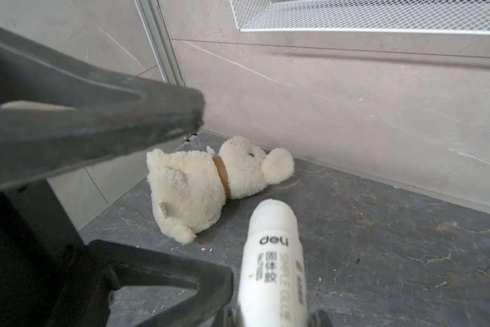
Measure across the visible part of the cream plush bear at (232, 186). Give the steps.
Physical span ≈ 24.3 cm
Edge pixels: (151, 199), (288, 178)
Span in the image = √((288 − 151)² + (199 − 178)²) = 139 px
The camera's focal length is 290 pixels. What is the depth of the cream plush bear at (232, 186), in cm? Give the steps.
Depth = focal length × physical span / span in the image = 290 × 24.3 / 139 = 50.7 cm
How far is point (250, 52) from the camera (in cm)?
60.3
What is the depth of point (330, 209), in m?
0.52
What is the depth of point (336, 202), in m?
0.53
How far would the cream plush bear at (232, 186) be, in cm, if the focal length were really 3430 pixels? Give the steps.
Depth = focal length × physical span / span in the image = 3430 × 24.3 / 139 = 599.6 cm
